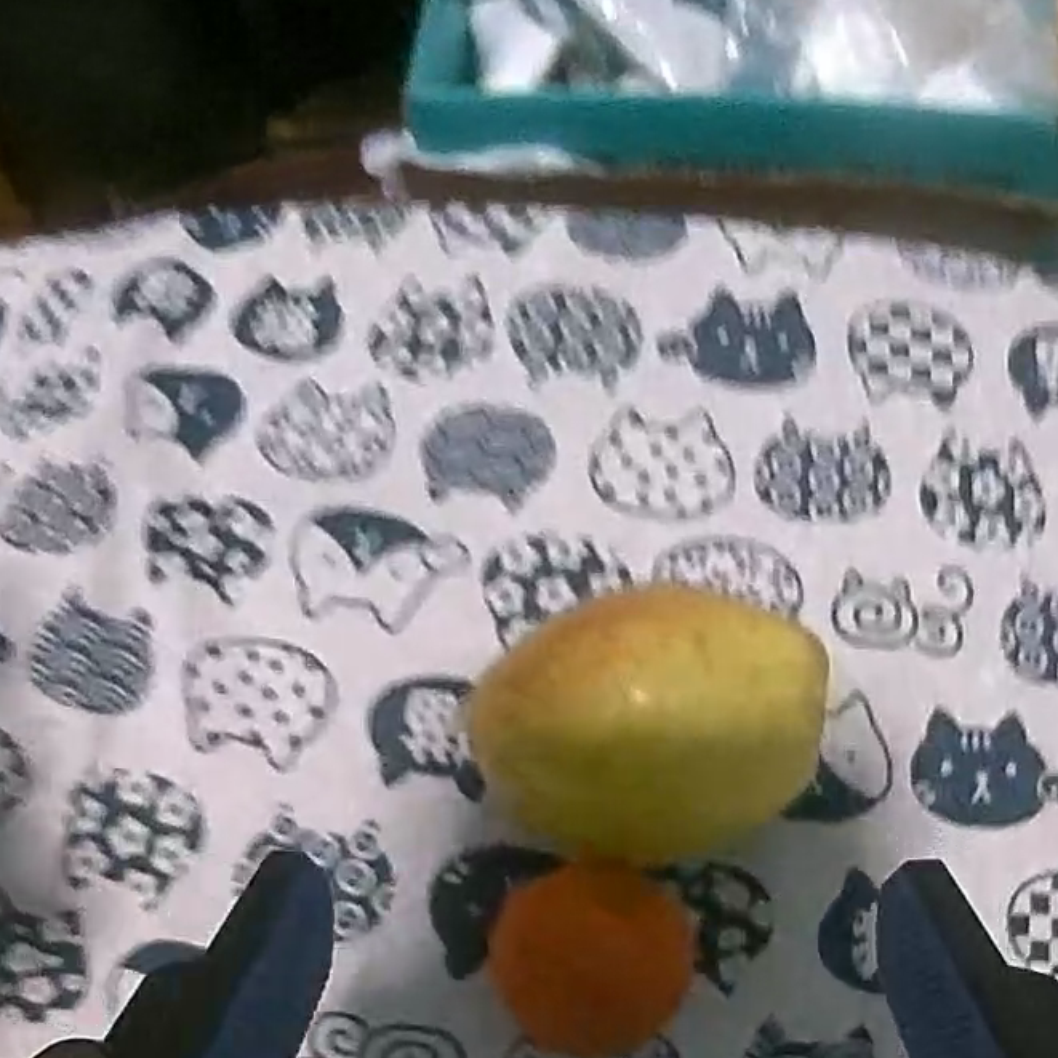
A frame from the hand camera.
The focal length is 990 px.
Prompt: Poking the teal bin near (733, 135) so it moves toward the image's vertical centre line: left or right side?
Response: right

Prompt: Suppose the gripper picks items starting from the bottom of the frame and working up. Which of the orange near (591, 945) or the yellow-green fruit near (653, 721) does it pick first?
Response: the orange

